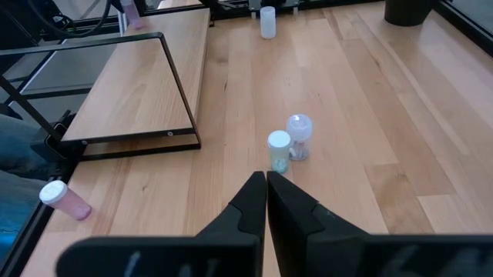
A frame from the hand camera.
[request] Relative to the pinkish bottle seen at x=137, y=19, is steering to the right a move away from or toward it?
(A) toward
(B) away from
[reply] B
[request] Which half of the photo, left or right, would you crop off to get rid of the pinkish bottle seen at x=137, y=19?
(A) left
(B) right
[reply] A
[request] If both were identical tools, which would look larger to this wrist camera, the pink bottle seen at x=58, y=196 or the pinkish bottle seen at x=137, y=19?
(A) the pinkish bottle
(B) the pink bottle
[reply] B
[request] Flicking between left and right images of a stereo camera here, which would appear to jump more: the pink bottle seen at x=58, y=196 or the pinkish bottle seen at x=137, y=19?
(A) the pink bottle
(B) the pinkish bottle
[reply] A
